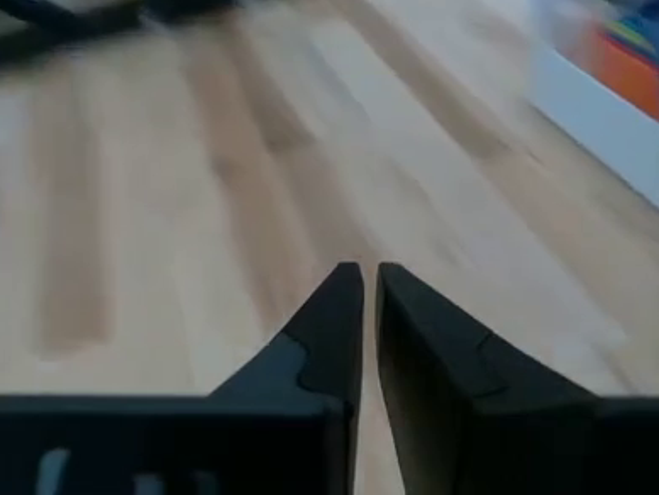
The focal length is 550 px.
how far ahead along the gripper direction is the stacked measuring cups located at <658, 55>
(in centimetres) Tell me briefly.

About 24.1 cm, forward only.

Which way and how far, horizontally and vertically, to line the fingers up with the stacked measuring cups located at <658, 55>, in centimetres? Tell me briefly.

Just 19.3 cm right and 2.0 cm up.

